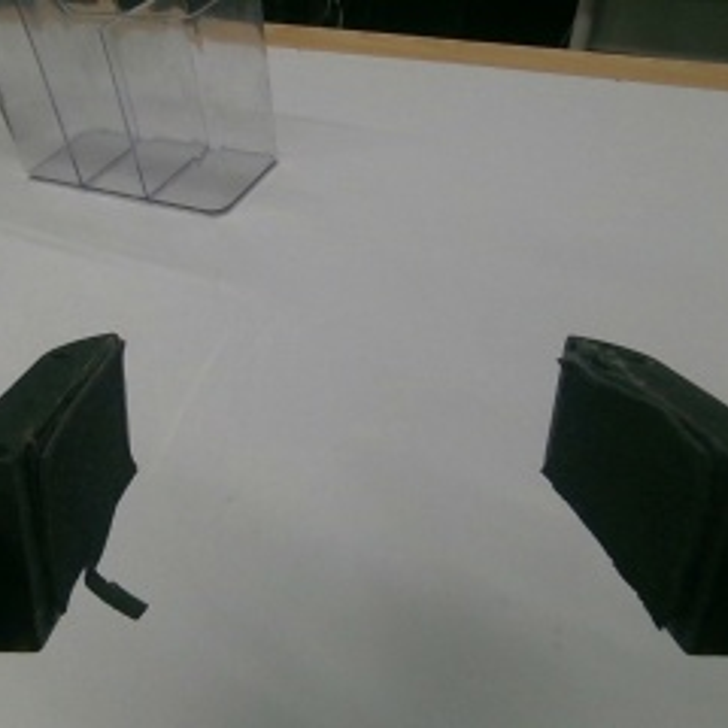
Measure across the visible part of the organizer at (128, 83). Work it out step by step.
Physical span ~ 13.1 cm
Opposite edges: (1, 106), (271, 106)
Span in the image = 271 - 1 = 270 px
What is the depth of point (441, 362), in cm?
22.5
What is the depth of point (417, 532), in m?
0.181
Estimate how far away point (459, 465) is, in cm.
19.5
